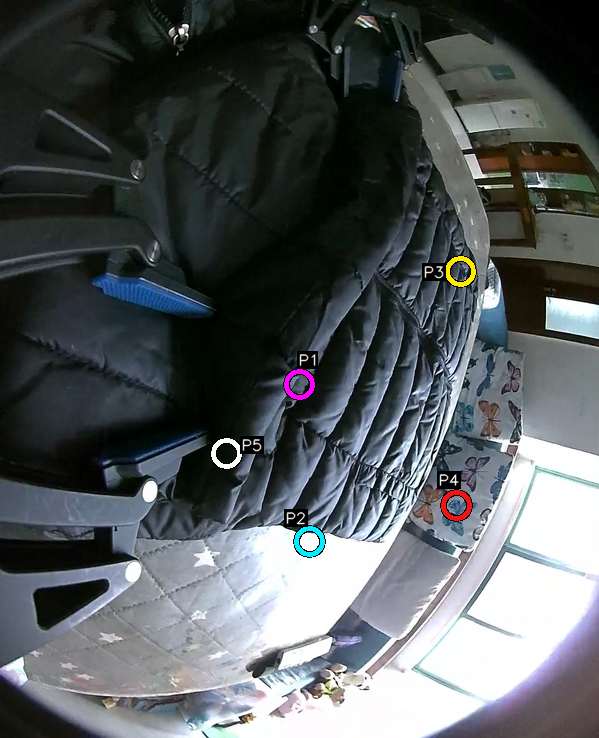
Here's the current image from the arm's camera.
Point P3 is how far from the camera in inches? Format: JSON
{"result_in": 11.7}

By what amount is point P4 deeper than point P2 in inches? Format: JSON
{"result_in": 32.1}

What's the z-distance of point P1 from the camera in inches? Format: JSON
{"result_in": 6.3}

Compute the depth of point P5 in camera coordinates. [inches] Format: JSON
{"result_in": 4.5}

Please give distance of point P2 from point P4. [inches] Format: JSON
{"result_in": 49.0}

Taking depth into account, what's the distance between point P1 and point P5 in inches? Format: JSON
{"result_in": 2.5}

